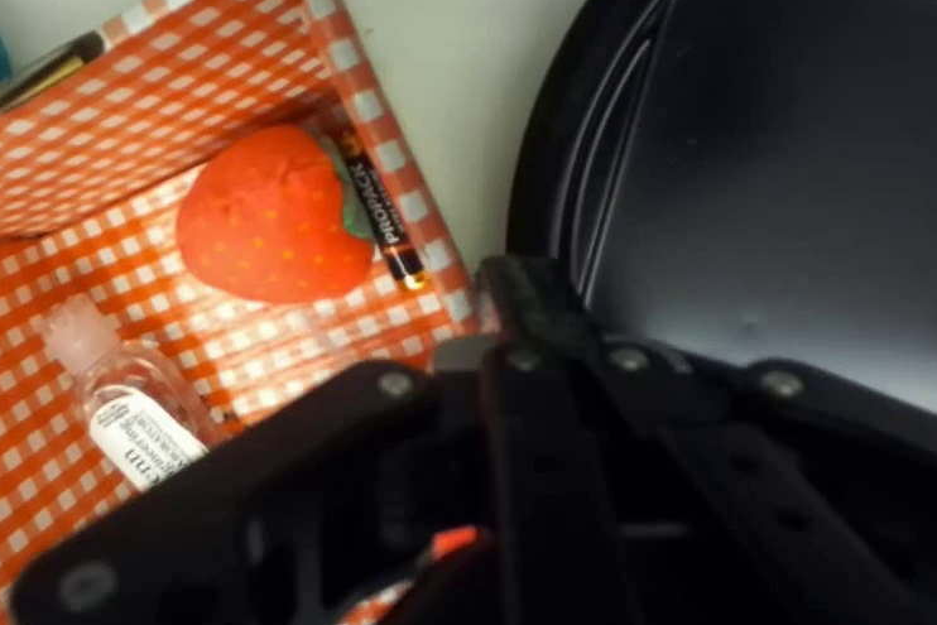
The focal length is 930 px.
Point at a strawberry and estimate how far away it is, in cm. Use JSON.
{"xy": [268, 244], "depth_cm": 23.9}
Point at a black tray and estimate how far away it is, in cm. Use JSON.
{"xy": [829, 187], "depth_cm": 24.5}
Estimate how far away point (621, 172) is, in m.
0.259
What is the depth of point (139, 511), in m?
0.096
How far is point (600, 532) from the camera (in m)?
0.087
